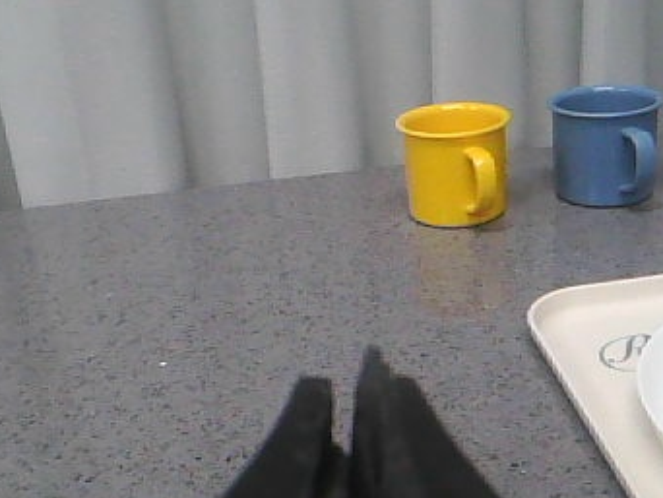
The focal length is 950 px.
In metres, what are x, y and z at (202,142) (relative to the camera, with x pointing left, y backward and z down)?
(0.105, -0.774, -0.087)

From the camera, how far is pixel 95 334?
1.793ft

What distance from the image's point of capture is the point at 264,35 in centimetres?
72.7

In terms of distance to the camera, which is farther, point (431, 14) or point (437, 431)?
point (431, 14)

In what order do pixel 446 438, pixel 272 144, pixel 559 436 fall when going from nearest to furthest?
pixel 446 438 → pixel 559 436 → pixel 272 144

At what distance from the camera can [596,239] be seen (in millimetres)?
600

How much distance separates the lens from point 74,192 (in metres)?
0.76

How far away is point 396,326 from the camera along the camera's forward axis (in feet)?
1.70

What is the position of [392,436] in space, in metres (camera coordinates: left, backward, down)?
(-0.006, -0.096, 0.019)

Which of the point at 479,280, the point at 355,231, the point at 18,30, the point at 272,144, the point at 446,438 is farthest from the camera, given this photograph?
the point at 272,144

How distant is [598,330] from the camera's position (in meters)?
0.49

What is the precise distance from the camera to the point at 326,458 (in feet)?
0.32

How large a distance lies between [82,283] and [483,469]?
0.32 meters

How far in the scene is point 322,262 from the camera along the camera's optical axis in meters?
0.61

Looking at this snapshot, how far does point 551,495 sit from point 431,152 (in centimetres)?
29.2

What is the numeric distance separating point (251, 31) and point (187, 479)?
0.42 meters

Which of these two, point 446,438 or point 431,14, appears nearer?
point 446,438

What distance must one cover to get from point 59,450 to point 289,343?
0.13m

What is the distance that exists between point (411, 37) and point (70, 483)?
46.5 cm

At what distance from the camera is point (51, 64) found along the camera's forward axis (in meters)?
0.72

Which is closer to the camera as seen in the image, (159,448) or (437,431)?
(437,431)

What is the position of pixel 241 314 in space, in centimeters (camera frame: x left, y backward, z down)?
(5.2, -55.1, 3.8)

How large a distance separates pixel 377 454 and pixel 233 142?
2.260ft
